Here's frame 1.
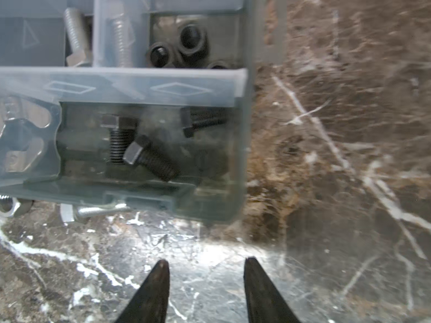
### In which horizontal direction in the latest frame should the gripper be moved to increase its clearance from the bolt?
right

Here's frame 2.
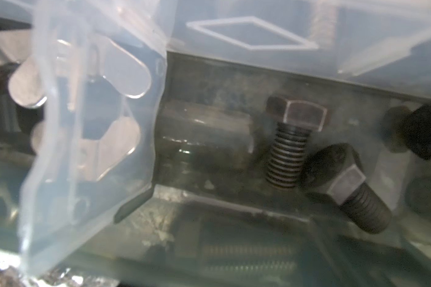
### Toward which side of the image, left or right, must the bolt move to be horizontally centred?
left

